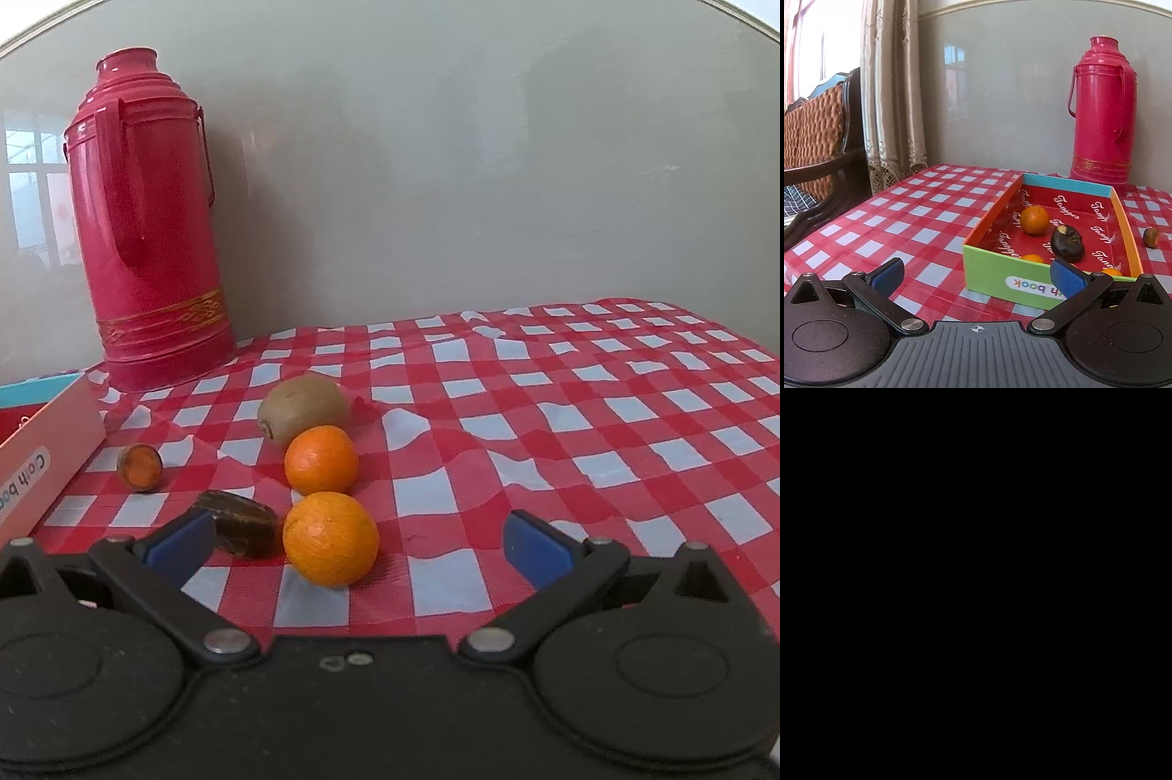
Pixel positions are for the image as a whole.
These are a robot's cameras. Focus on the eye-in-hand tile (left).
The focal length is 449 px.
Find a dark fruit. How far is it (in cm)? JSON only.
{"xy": [243, 523], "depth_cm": 18.5}
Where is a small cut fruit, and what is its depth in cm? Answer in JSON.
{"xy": [140, 467], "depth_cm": 24.4}
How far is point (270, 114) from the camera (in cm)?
43.7
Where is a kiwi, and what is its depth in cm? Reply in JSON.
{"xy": [304, 405], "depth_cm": 26.0}
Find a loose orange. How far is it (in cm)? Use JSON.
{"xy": [330, 539], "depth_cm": 16.2}
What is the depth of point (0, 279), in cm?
49.7
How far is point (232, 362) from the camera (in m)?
0.448
